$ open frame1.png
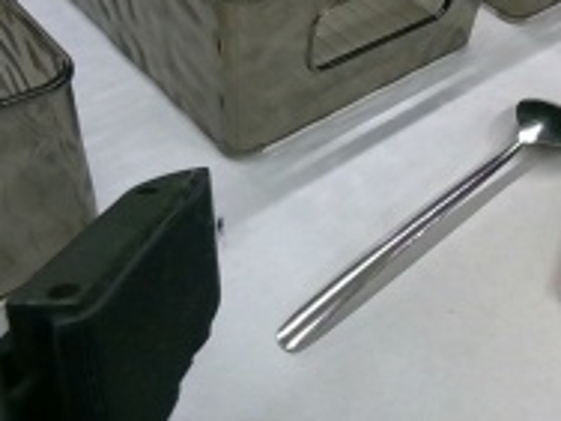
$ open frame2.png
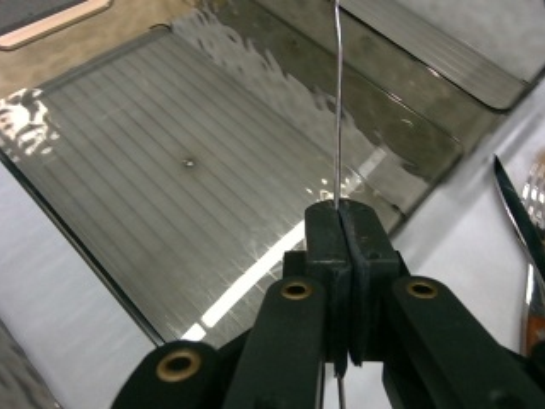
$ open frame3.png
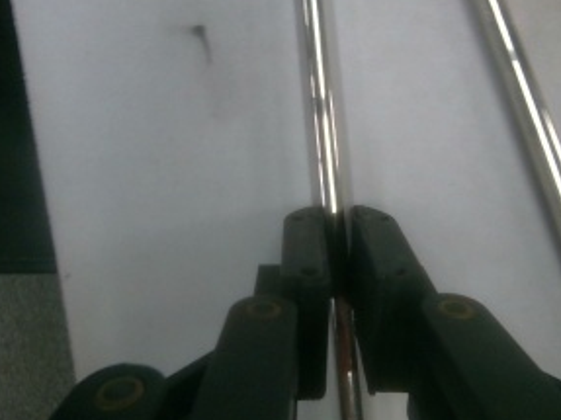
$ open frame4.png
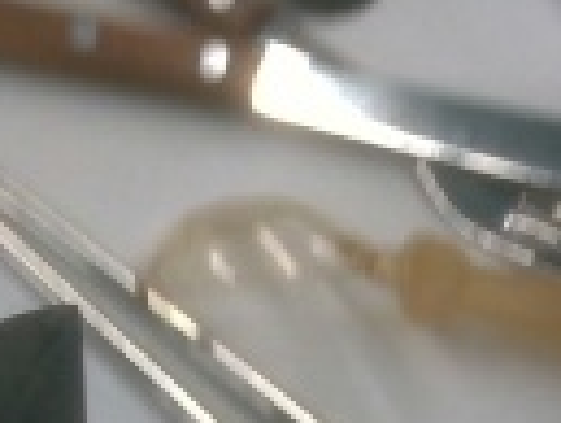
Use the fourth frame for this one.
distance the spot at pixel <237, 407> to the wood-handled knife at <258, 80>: 0.067m
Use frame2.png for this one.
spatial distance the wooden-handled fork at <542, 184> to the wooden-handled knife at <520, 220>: 0.042m
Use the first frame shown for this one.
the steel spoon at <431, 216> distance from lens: 0.250m
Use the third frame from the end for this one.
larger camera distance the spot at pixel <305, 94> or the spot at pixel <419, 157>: the spot at pixel <305, 94>
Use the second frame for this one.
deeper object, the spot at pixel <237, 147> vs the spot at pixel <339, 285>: the spot at pixel <237, 147>
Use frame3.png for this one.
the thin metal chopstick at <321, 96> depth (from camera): 0.104m
